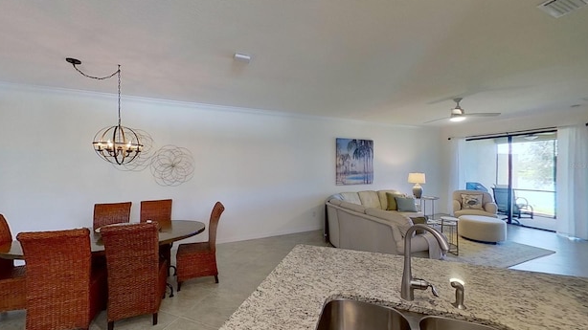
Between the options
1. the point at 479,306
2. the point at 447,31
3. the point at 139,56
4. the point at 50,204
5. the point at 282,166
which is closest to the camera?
the point at 479,306

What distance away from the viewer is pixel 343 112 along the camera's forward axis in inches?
199

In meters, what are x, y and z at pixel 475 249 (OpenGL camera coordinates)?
(3.03, -1.41, -4.11)

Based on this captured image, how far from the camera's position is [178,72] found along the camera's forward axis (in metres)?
2.90

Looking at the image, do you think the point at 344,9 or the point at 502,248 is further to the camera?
the point at 502,248

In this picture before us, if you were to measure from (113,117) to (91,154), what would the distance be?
66cm

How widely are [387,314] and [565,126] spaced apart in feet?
21.3

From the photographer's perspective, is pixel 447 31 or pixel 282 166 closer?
pixel 447 31

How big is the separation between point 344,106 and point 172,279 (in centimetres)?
382

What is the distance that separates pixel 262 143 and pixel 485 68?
3591 millimetres

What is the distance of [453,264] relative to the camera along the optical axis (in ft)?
4.52

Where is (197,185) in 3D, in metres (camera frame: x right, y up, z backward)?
(-1.73, -0.36, -4.42)

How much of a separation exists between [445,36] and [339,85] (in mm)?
1427

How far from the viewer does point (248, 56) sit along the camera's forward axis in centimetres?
247

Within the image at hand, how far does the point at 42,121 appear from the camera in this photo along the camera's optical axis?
3.53 metres

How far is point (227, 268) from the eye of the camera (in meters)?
3.47

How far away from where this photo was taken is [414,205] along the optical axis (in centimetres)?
550

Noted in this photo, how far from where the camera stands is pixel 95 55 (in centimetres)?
246

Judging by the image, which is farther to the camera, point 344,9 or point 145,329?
point 145,329

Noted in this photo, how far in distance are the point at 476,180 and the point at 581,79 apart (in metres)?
3.95

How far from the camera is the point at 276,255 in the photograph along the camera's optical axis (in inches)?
156

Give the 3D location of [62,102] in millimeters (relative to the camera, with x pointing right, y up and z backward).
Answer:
(-3395, 913, -3612)

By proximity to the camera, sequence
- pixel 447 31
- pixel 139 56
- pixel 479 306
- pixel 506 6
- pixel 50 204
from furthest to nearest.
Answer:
pixel 50 204
pixel 139 56
pixel 447 31
pixel 506 6
pixel 479 306
